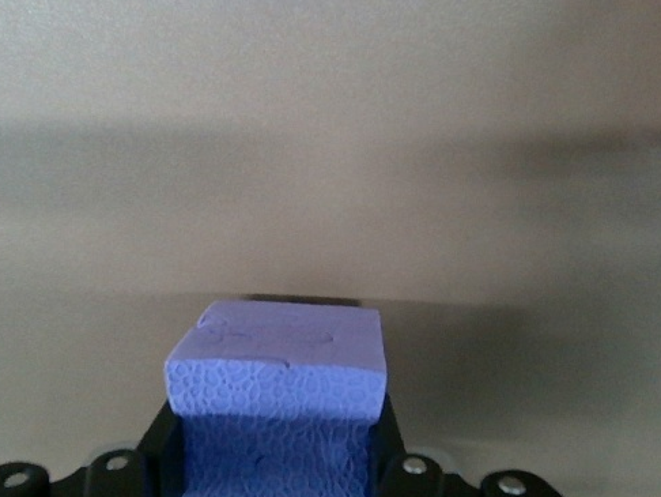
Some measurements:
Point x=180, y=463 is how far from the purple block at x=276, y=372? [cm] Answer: Around 3.9 cm.
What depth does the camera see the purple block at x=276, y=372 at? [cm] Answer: Around 12.7 cm.
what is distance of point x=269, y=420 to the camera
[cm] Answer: Around 13.0 cm.
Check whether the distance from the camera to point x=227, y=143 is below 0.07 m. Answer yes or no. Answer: No.
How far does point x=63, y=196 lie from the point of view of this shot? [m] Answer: Around 0.189 m.
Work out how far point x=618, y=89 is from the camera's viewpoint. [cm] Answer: Around 17.4 cm.
